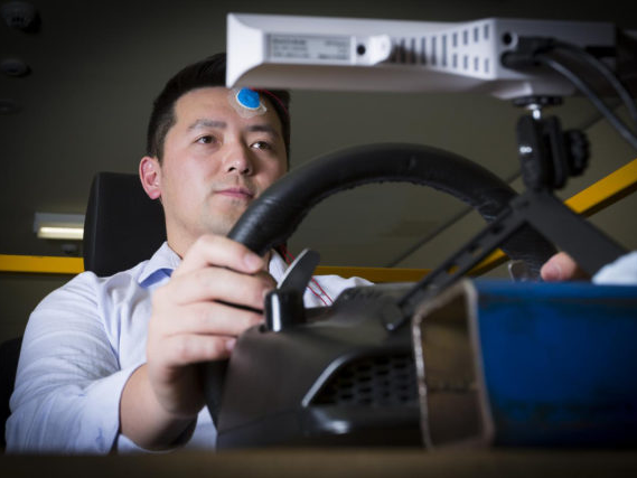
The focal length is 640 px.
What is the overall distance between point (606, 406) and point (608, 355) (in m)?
0.02

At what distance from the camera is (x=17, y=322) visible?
7.22 meters

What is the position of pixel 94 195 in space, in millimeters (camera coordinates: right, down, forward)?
(-442, -86, 1262)

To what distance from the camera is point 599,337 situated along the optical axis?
22cm

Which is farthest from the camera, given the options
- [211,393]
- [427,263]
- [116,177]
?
[427,263]

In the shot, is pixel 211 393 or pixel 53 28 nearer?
pixel 211 393

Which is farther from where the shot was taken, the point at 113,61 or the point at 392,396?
the point at 113,61

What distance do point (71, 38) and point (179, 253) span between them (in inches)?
117

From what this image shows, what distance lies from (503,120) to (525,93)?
4506mm

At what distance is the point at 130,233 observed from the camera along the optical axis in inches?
51.2

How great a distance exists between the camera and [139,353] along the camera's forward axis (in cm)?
99

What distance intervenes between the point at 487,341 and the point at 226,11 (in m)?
3.71

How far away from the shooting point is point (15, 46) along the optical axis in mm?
3777

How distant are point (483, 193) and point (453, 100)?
4.06 metres

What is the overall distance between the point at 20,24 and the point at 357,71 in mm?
3717

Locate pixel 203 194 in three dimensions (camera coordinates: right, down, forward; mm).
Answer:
(-214, -83, 1181)

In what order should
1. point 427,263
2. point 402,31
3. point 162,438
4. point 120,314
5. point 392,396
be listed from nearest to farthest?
point 392,396
point 402,31
point 162,438
point 120,314
point 427,263

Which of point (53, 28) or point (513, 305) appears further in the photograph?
point (53, 28)

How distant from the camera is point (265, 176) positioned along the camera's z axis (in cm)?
118

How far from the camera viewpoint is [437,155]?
425mm

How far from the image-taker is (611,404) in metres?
0.22

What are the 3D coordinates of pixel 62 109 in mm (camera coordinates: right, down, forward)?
(-1811, -918, 4519)

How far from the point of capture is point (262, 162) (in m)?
1.20
